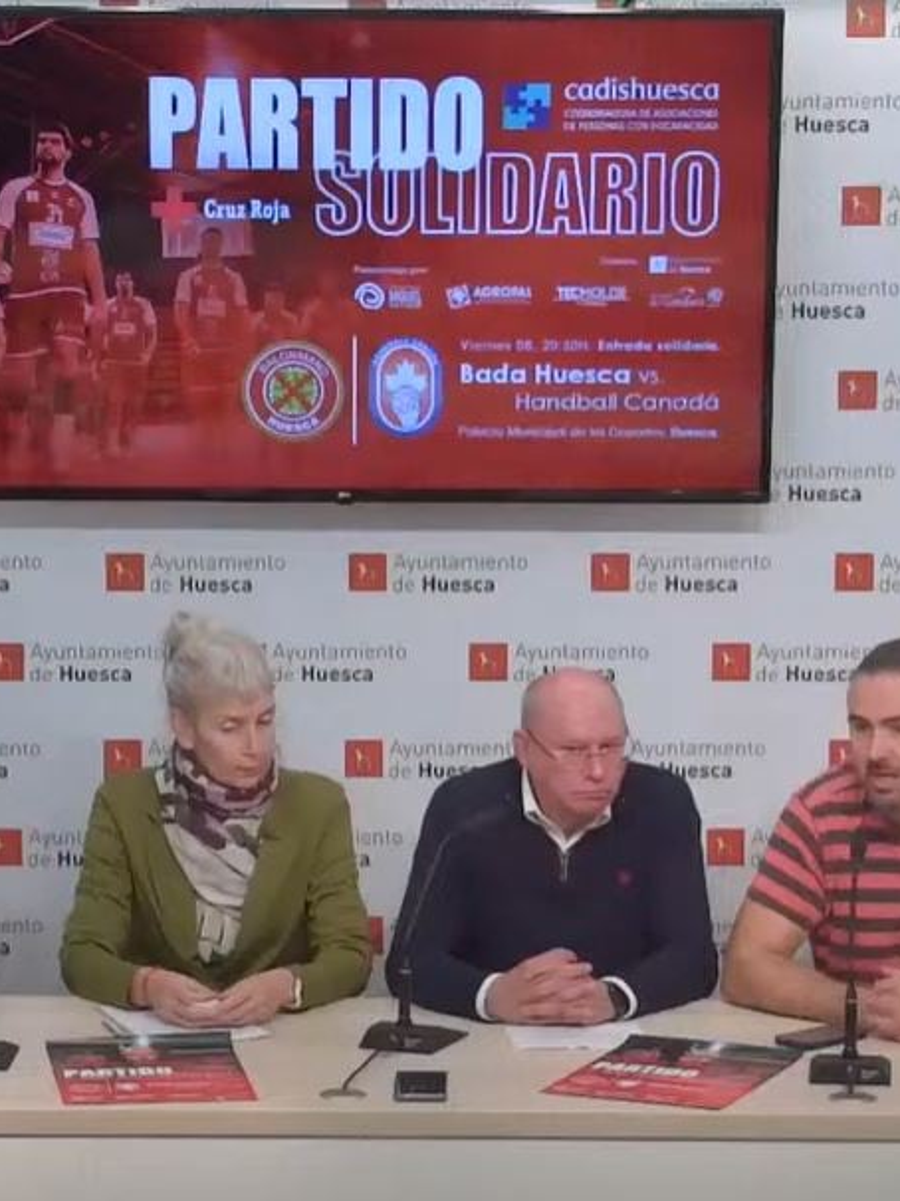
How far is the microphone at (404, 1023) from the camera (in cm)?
339.5
